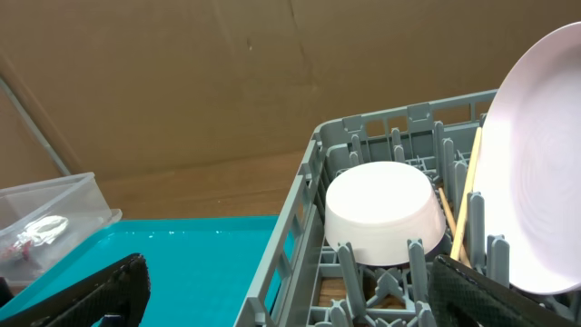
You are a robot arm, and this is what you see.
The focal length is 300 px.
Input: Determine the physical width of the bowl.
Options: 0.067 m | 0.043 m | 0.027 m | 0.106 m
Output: 0.106 m
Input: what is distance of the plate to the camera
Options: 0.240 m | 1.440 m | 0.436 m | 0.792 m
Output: 0.240 m
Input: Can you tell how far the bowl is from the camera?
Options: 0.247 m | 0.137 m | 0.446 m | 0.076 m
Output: 0.247 m
